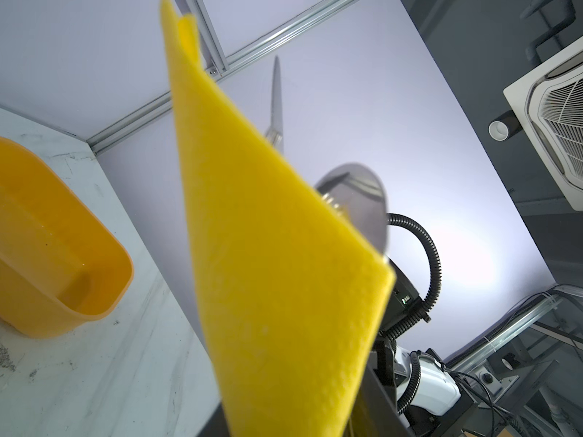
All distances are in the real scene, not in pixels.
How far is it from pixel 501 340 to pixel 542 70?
1.69 metres

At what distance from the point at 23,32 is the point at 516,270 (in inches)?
47.38

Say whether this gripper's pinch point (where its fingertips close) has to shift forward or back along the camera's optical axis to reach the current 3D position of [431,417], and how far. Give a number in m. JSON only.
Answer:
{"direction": "forward", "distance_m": 0.257}

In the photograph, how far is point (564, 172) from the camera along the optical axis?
151.3 cm

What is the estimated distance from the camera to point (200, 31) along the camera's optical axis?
21.78 inches

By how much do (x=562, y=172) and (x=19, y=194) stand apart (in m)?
2.52

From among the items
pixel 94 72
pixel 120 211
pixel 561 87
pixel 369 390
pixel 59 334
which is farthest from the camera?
pixel 561 87

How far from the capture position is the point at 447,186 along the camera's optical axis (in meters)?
0.69

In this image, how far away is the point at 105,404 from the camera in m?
0.35

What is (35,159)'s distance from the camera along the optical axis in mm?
379

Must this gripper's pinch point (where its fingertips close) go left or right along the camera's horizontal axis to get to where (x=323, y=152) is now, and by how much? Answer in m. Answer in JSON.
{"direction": "right", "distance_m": 0.088}

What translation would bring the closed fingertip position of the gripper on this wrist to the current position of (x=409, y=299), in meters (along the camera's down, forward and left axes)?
(0.019, 0.124, -0.102)

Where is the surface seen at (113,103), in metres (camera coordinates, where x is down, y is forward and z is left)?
(-0.263, 0.629, 0.430)

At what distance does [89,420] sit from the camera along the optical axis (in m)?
0.33

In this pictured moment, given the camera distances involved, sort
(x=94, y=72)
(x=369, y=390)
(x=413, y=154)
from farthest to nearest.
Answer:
1. (x=413, y=154)
2. (x=94, y=72)
3. (x=369, y=390)

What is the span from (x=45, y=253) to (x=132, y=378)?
0.723 feet

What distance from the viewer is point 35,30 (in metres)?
0.42

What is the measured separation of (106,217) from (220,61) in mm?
449

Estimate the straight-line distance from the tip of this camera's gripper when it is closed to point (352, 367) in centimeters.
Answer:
4.2

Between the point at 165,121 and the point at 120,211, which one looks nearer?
the point at 120,211

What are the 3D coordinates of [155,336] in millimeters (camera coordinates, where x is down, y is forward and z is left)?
(215, 504, 263)

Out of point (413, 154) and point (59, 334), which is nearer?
point (59, 334)

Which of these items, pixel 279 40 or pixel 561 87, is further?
pixel 561 87

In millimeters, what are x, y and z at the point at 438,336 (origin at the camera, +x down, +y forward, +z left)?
(324, 700, -436)

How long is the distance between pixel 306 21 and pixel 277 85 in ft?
0.61

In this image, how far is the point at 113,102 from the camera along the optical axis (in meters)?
0.63

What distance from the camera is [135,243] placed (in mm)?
606
